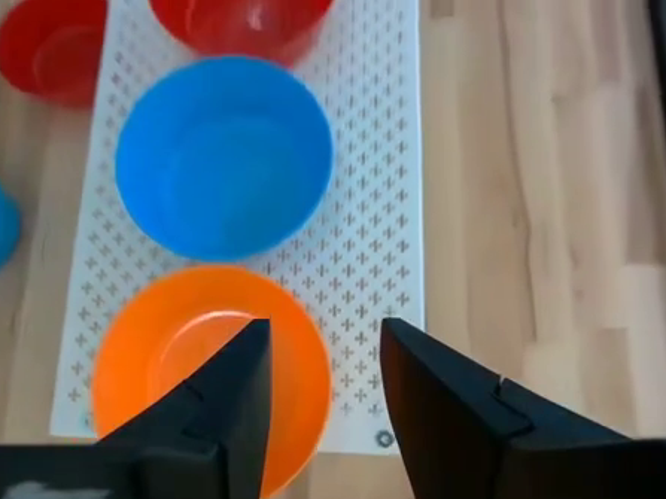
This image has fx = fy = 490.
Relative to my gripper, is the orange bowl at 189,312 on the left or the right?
left
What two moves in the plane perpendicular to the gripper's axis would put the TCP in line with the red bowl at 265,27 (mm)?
29 to the left, then 90 up
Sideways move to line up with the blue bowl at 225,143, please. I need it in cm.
5.2 to the left
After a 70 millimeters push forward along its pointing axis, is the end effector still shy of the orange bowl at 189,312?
yes
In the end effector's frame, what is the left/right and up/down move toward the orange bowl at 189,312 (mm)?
66 to the left, then 62 down
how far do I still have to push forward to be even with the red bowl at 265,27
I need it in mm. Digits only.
271
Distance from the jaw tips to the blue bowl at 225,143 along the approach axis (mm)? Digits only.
212
